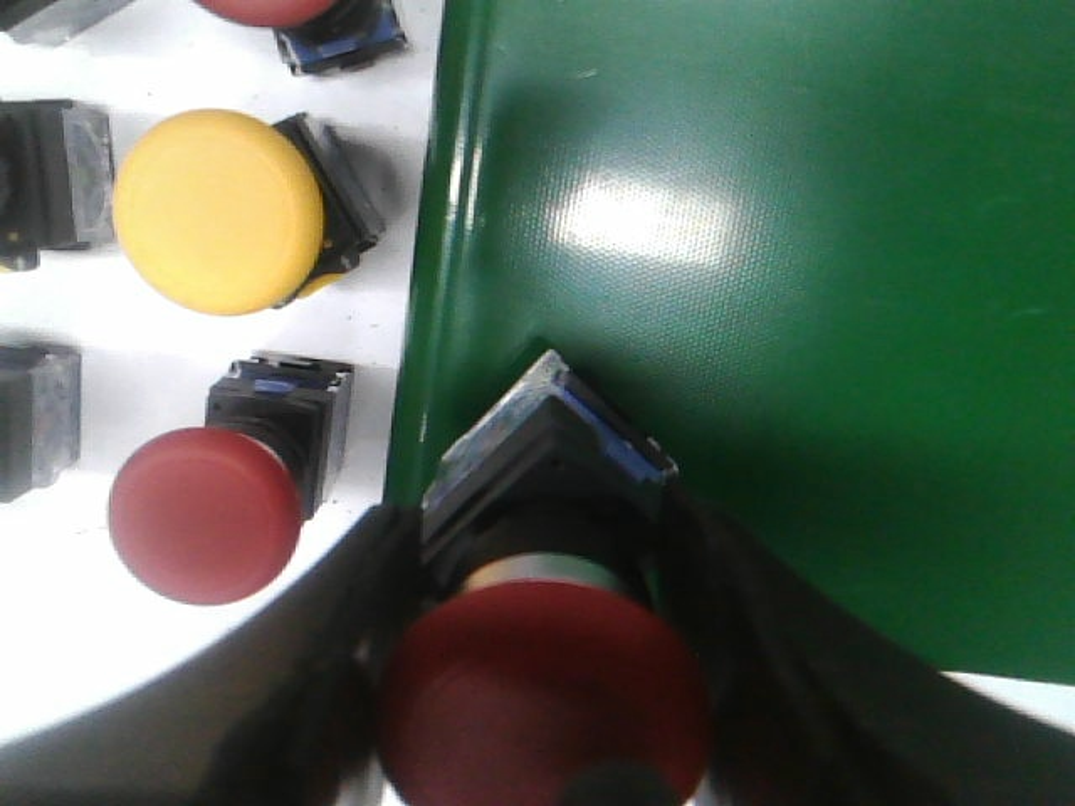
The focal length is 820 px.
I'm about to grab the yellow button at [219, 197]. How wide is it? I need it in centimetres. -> 3.8
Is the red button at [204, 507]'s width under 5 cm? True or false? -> True
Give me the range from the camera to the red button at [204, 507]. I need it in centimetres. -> 16.5
